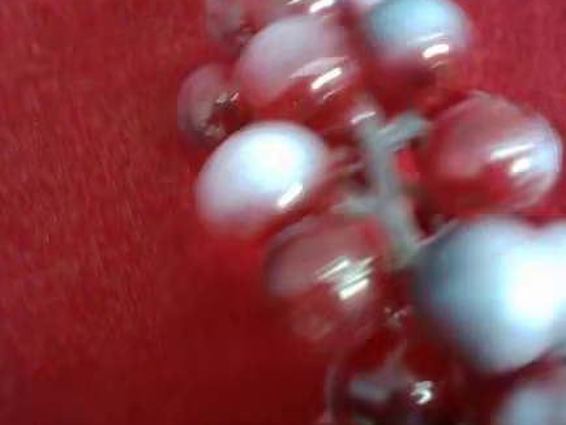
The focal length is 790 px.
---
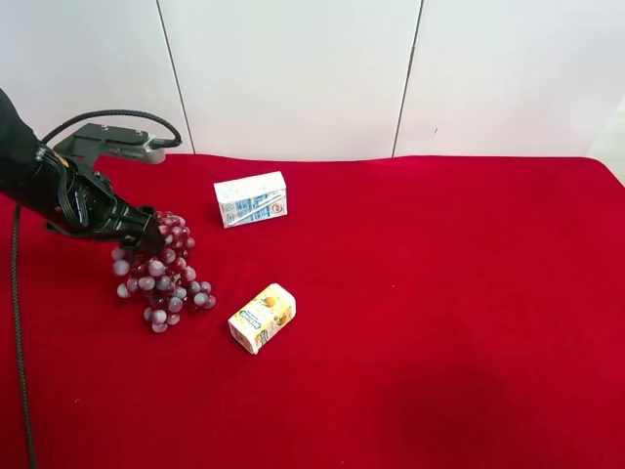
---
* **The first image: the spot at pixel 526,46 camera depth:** 20.8 centimeters
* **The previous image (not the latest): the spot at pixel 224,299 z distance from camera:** 19.8 centimeters
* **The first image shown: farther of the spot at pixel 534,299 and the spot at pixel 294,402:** the spot at pixel 294,402
